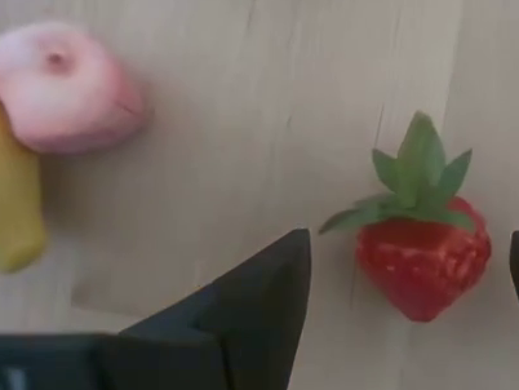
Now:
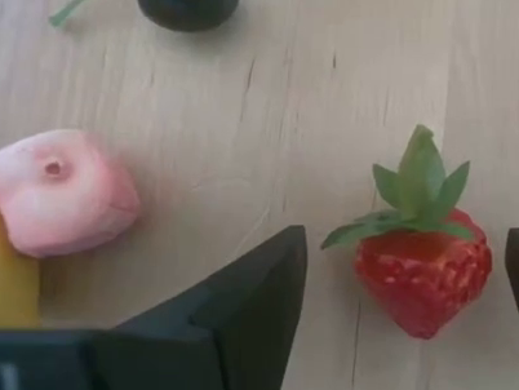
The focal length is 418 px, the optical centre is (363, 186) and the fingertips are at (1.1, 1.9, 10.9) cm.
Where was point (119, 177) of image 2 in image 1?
[125, 76]
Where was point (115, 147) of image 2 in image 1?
[118, 52]
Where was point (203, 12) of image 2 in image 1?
out of view
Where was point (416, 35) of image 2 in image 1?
out of view
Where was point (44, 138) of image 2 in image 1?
[46, 29]
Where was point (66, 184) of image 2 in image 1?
[70, 77]
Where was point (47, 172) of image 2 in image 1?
[49, 63]
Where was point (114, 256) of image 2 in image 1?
[117, 161]
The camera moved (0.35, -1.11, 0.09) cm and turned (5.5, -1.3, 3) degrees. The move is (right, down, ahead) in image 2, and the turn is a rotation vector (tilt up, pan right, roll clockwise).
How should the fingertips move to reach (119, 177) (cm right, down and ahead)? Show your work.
In image 1: (125, 76)
Lens distortion: small
With the camera's turn undone = (125, 76) rotated by (-5.5, 1.3, -3) degrees = (137, 131)
Parallax in y = 131 - 177 = -46 px
Pixels from centre = 131 - 186 = -55 px
Depth = (focal length * move down - pixels from centre * move ahead) / parallax = (418 * (-1.11) - (-55) * 0.09) / (-46) = (-463.98 - (-4.95)) / (-46) = -459.03 / (-46) = 10.0 cm
Right of the camera = (x - centre x) * depth / focal length = (119 - 363) * 10.0 / 418 = -5.8 cm
Down from the camera = (y - centre y) * depth / focal length = (177 - 186) * 10.0 / 418 = -0.2 cm
From the fingertips = (right, down, depth) - fingertips = (-5.8, -0.2, 10.0) - (1.1, 1.9, 10.9) = (-6.9, -2.1, -0.9) cm
If I closed now, would that point be between the fingertips? no
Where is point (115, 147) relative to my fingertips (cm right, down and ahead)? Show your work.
In image 1: (118, 52)
Lens distortion: small
With the camera's turn undone = (118, 52) rotated by (-5.5, 1.3, -3) degrees = (131, 109)
Parallax in y = 109 - 147 = -38 px
Pixels from centre = 109 - 186 = -77 px
Depth = (focal length * move down - pixels from centre * move ahead) / parallax = (418 * (-1.11) - (-77) * 0.09) / (-38) = (-463.98 - (-6.93)) / (-38) = -457.05 / (-38) = 12.0 cm
Right of the camera = (x - centre x) * depth / focal length = (115 - 363) * 12.0 / 418 = -7.1 cm
Down from the camera = (y - centre y) * depth / focal length = (147 - 186) * 12.0 / 418 = -1.1 cm
From the fingertips = (right, down, depth) - fingertips = (-7.1, -1.1, 12.0) - (1.1, 1.9, 10.9) = (-8.2, -3.0, 1.1) cm
If I closed now, would that point be between the fingertips? no
